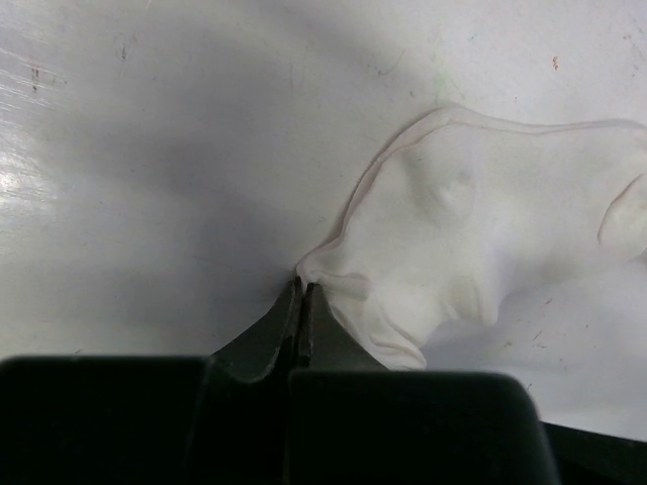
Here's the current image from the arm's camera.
Question: From this vantage point, how far off is point 539,354? Tell me briefly.
Answer: Estimated at 10.8 inches.

Question: Who's closer to the camera, point 313,61 or point 469,406? Answer in a sentence.
Answer: That would be point 469,406.

Question: Which is nearer in depth, point 461,140 or point 95,237? Answer in a sentence.
Answer: It's point 95,237.

